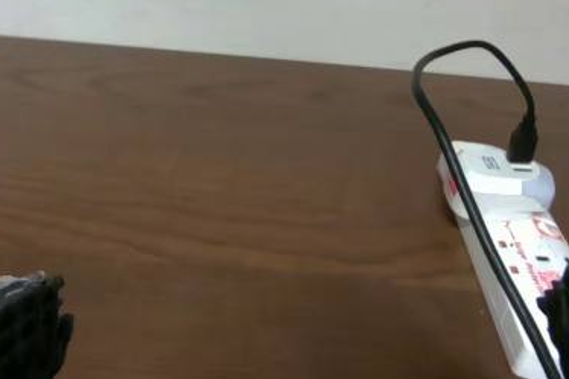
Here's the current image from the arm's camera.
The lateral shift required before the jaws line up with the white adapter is 159 millimeters right.
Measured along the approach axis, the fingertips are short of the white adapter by 240 millimeters.
